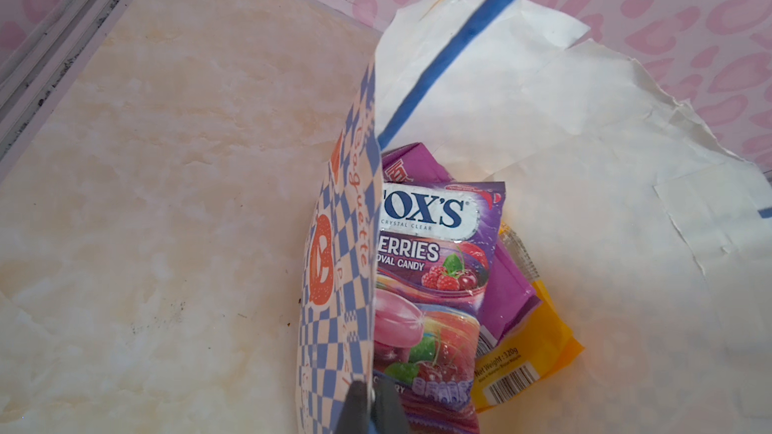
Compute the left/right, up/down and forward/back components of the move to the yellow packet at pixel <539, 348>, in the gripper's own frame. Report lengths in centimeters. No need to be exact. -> Right: 14cm, down: 13cm and forward: 13cm
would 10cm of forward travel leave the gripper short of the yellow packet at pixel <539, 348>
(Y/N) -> Y
